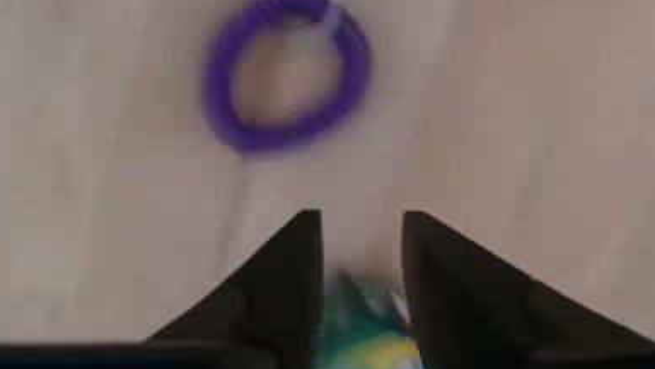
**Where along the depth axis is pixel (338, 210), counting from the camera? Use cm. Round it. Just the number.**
19

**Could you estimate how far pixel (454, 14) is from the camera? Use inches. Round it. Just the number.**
7

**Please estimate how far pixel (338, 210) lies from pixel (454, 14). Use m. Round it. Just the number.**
0.07

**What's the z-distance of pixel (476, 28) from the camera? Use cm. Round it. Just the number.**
17

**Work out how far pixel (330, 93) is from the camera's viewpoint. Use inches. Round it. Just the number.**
7

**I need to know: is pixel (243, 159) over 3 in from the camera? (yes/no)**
Yes.

